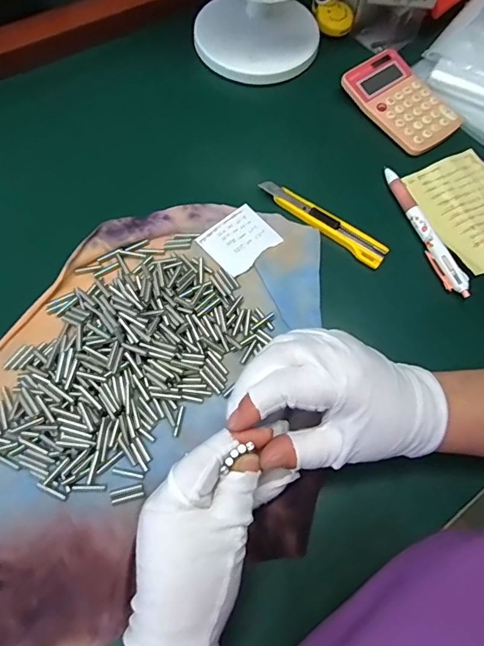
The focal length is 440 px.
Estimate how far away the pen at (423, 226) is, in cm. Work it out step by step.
Edges: (384, 175), (468, 297)
True size across the view: about 13.4 cm
Size in pixels = sqrt((468 - 384)^2 + (297 - 175)^2) = 148 px
Depth = focal length * true size / size in pixels = 440 * 13.4 / 148 = 39.8 cm
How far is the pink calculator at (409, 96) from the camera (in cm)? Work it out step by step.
Edges: (362, 63), (440, 143)
True size across the view: about 11.5 cm
Size in pixels = sqrt((440 - 362)^2 + (143 - 63)^2) = 112 px
Depth = focal length * true size / size in pixels = 440 * 11.5 / 112 = 45.2 cm
